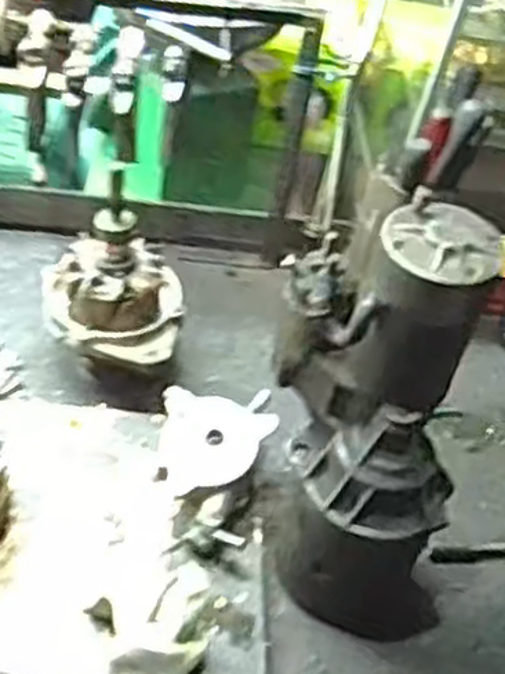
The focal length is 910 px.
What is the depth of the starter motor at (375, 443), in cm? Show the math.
Opposite edges: (425, 198), (335, 627)
Physical size ≈ 33.1 cm
Size in the image = √((425 - 335)² + (627 - 198)²) = 438 px
Depth = focal length · physical size / size in the image = 910 · 33.1 / 438 = 68.8 cm
